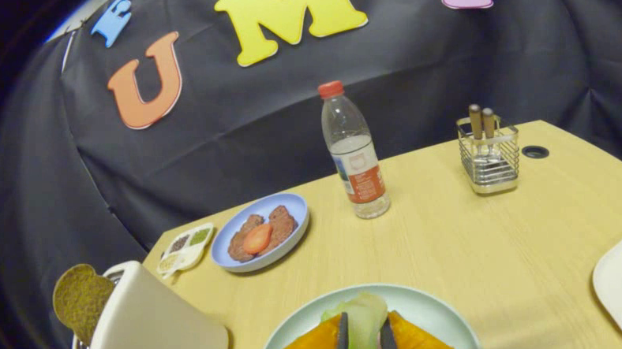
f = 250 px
Judging by depth only, is the wooden table at (523, 247) nearer to the viewer than the round pale-green plate at (440, 314)?
nope

Find the distance between the small condiment dish at (186, 247) and the camera.
Depth: 52.1 cm.

Which has the larger depth value, the blue plate at (294, 212) or the spot at (470, 225)?
It would be the blue plate at (294, 212).

What's the z-distance of the spot at (298, 47) from the camera?
60.3 cm, roughly.

What's the as-the-crow-flies distance from the round pale-green plate at (440, 314) to the wooden table at (523, 247)?
The distance is about 14.5 cm.

